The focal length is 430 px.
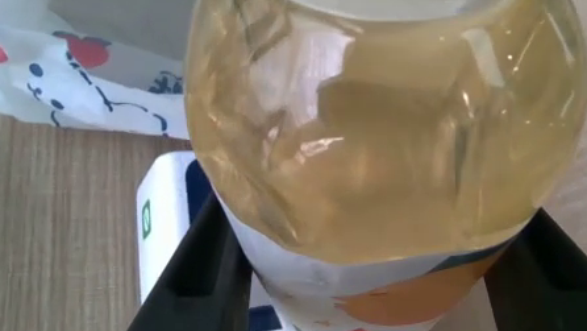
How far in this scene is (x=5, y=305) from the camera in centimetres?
19.6

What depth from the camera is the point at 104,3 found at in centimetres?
28.8

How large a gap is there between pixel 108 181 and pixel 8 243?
0.176 ft

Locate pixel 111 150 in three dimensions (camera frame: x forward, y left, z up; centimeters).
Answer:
(24.8, 10.1, 0.8)

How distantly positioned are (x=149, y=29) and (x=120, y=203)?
0.124 meters

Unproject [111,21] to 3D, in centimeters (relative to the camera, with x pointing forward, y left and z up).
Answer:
(28.5, 11.4, 9.0)

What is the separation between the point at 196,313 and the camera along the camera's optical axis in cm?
7.3

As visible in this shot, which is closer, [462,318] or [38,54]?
[38,54]

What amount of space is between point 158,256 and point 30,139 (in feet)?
0.327

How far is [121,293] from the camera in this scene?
8.56 inches

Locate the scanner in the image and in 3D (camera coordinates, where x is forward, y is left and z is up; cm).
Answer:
(166,214), at (19.7, 5.6, -2.2)

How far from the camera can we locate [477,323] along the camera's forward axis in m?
0.303

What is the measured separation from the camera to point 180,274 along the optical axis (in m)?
0.083

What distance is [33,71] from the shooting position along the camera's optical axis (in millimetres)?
186

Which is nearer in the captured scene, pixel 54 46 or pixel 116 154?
pixel 54 46

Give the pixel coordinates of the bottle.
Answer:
[383, 135]

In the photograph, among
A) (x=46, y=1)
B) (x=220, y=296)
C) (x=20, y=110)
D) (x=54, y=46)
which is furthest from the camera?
(x=46, y=1)

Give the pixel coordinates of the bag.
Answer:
[48, 41]

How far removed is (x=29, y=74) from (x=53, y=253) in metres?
0.084

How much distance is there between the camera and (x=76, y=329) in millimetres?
203
